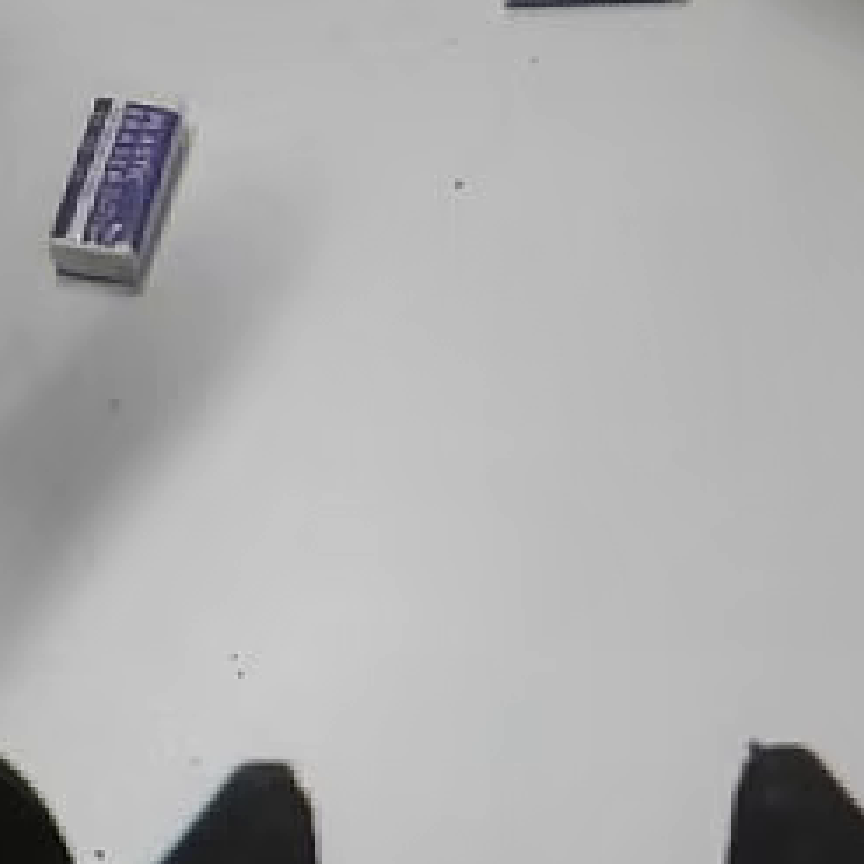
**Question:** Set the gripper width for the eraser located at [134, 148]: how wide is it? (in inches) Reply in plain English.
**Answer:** The eraser located at [134, 148] is approximately 0.9 inches in width.

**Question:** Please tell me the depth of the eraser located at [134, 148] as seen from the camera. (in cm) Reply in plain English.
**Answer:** From the lens, the eraser located at [134, 148] is about 38.9 centimetres away.

